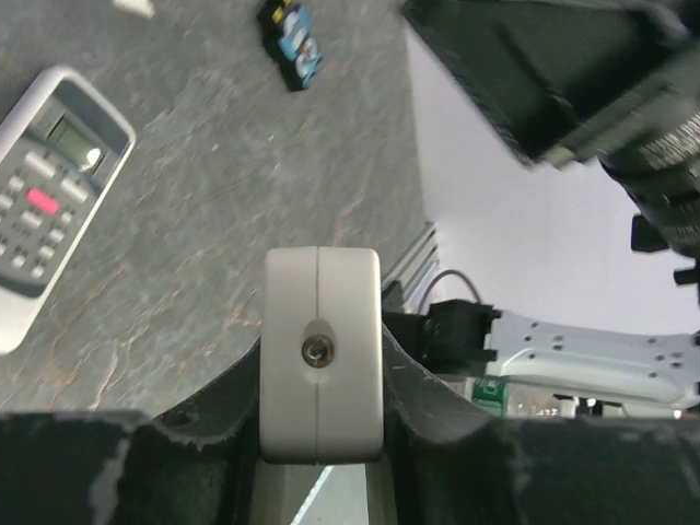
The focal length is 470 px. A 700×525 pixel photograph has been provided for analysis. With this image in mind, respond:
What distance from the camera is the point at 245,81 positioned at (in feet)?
1.202

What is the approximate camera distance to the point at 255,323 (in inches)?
15.22

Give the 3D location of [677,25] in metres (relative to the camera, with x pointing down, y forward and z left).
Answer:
(-0.078, 0.158, -0.107)

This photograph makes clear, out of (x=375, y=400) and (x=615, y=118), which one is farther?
(x=615, y=118)

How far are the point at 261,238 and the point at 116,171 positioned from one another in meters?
0.155

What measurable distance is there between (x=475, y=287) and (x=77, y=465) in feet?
2.821

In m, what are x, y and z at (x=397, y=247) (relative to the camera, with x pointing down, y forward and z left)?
(-0.021, 0.680, -0.067)

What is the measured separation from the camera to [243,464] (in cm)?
7.9

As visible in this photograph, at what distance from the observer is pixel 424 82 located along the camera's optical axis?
0.727m

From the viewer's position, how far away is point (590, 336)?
49.1cm

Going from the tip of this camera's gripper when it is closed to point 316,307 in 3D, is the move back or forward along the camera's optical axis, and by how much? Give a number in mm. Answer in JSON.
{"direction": "back", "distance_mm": 70}

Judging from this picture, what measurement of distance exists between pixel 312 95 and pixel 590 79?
325 millimetres

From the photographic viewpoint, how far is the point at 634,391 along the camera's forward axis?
46.7cm

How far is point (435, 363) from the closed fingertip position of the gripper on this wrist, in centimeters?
39.6

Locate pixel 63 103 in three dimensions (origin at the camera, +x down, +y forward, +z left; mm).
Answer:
(-76, 219, 136)

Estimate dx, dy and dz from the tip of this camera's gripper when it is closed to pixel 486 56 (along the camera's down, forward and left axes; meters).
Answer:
(-0.093, 0.021, -0.056)

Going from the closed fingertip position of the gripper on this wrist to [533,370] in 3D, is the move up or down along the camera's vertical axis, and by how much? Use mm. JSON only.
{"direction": "down", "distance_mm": 93}

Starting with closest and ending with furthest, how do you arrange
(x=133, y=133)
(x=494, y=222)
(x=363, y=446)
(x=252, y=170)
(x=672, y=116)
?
(x=363, y=446) → (x=672, y=116) → (x=133, y=133) → (x=252, y=170) → (x=494, y=222)

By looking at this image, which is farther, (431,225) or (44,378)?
(431,225)

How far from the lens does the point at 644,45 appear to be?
0.538ft

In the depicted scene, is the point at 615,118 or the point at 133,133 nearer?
the point at 615,118

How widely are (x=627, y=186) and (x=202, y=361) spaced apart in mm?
279

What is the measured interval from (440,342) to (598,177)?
1.237 ft

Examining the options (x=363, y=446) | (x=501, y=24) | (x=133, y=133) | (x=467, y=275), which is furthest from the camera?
(x=467, y=275)

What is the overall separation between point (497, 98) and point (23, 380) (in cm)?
24.7

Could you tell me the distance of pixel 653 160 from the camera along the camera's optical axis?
208 mm

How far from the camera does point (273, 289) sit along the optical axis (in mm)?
81
